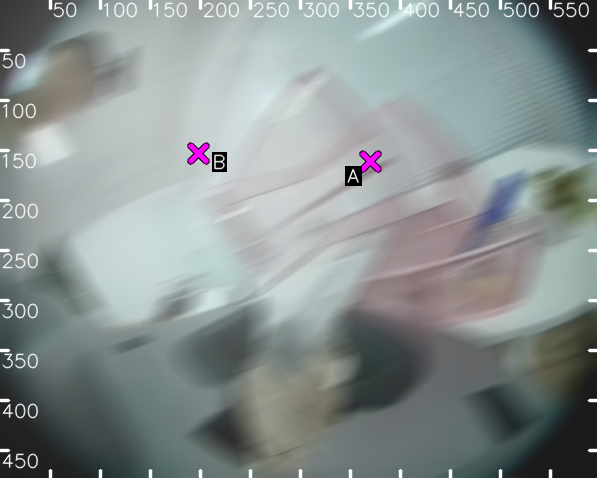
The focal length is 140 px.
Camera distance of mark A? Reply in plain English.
Mark A lies at roughly 0.55 m from the camera.

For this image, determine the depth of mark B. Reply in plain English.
Mark B is at a depth of 1.40 m.

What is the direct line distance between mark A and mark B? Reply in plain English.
The straight-line distance between mark A and mark B is 1.94 m.

